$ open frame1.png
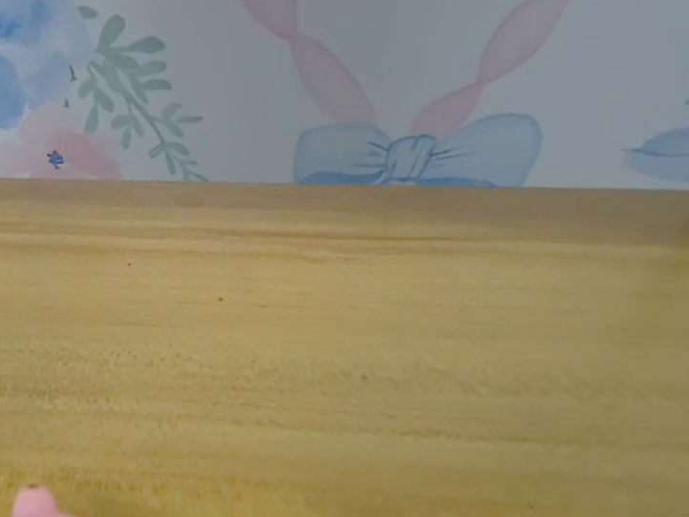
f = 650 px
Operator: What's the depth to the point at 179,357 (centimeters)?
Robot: 16 cm
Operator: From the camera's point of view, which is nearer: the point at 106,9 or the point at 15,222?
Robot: The point at 15,222
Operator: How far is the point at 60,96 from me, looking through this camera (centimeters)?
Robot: 43 cm
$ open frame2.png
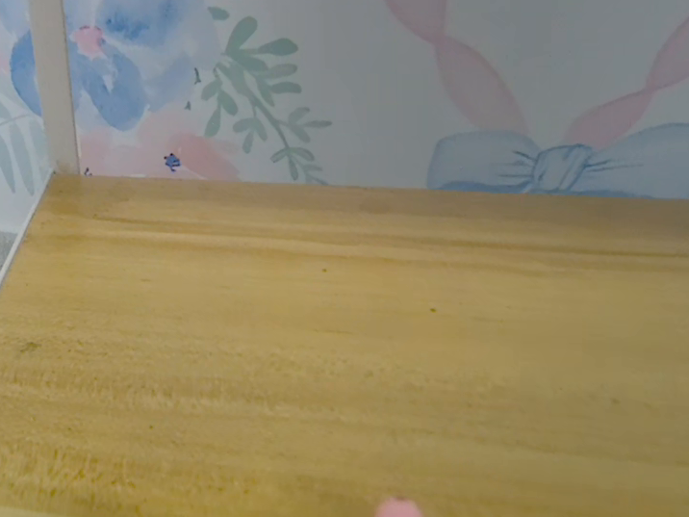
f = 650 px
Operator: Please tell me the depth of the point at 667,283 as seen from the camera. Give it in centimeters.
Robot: 22 cm
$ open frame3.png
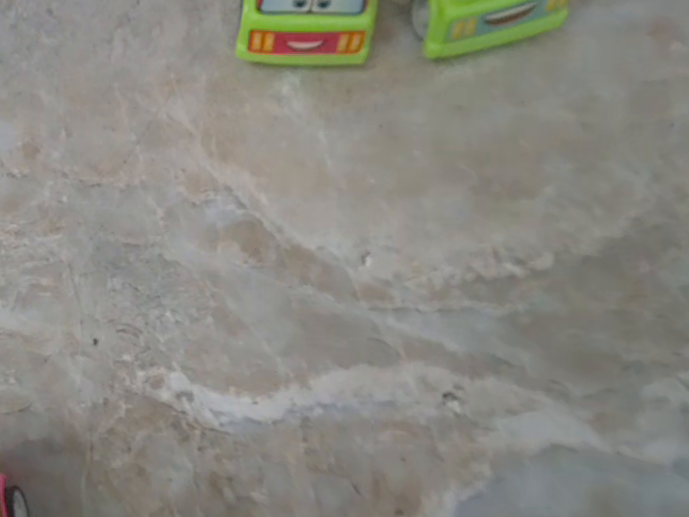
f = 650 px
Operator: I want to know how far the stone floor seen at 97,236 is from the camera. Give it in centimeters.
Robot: 15 cm
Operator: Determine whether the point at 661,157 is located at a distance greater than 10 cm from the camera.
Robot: Yes
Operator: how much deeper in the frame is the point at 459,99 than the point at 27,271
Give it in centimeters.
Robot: 3 cm
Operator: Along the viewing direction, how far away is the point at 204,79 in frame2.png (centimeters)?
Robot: 45 cm
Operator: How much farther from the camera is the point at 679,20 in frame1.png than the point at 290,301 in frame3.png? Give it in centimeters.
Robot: 31 cm
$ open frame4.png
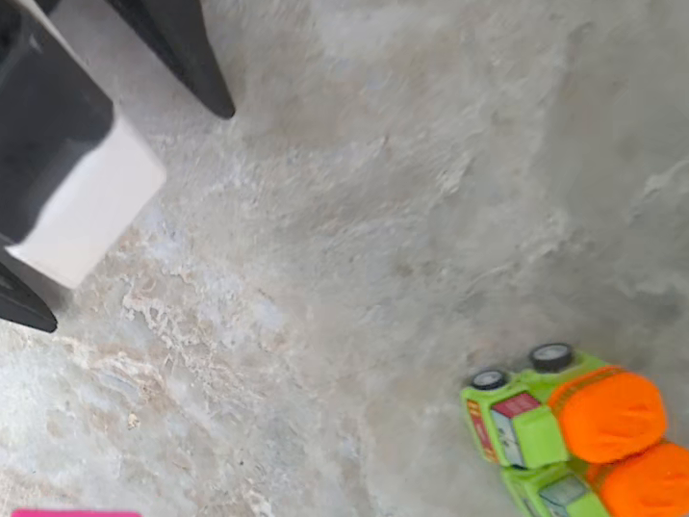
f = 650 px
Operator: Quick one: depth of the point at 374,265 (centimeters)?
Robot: 27 cm
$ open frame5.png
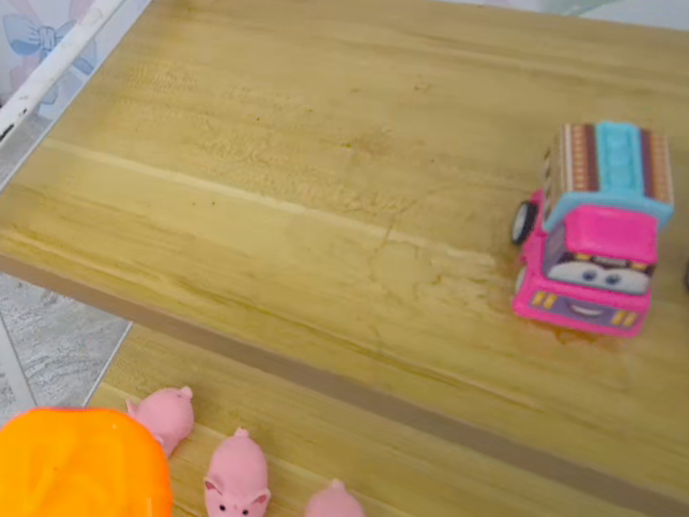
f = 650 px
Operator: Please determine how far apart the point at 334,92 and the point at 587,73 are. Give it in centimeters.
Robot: 9 cm
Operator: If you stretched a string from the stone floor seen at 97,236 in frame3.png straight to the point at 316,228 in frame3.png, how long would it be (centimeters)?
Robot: 5 cm
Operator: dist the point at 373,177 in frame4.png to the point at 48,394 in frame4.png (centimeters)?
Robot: 14 cm
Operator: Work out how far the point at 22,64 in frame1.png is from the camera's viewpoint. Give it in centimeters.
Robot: 41 cm
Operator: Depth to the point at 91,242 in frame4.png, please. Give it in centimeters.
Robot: 11 cm
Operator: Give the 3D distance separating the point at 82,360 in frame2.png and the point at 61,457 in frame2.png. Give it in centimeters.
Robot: 3 cm
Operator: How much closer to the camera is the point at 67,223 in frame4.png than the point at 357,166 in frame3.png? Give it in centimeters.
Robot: 6 cm
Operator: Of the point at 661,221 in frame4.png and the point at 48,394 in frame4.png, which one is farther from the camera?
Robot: The point at 661,221 in frame4.png
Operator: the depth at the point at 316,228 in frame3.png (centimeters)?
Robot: 16 cm
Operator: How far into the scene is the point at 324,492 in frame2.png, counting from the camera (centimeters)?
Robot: 14 cm
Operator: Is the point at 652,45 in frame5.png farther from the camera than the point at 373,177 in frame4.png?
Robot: Yes
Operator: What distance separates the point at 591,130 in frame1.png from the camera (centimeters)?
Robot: 49 cm
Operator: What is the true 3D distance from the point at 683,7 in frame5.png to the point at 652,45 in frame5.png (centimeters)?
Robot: 25 cm
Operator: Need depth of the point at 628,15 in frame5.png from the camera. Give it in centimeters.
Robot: 55 cm
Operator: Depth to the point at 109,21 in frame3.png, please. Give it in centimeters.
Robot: 17 cm
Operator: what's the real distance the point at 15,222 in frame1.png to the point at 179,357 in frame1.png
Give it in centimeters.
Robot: 8 cm
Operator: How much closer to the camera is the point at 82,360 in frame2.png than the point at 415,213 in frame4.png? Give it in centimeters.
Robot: 12 cm
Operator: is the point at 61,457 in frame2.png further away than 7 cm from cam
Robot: Yes
